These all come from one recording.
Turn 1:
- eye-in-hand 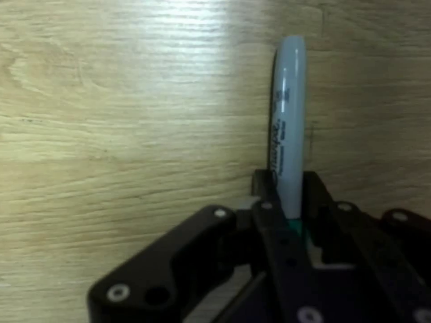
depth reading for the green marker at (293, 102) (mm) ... 161
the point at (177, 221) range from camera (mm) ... 190
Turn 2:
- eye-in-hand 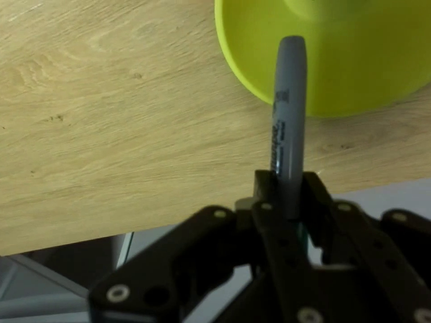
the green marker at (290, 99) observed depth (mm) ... 157
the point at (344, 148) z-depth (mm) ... 385
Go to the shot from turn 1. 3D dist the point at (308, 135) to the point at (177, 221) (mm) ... 89
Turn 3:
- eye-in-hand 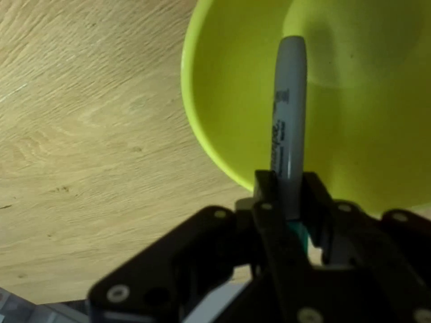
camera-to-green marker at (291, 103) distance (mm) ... 155
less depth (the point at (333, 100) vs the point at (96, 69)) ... point at (333, 100)
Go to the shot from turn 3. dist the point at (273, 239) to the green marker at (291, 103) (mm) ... 79
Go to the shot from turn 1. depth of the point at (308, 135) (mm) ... 186
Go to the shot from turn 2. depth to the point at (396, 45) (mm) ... 249
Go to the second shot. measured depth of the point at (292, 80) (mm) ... 158
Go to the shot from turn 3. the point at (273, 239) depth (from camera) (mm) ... 98
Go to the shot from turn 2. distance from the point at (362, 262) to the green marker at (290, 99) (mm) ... 87
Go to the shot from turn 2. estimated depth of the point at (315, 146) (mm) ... 388
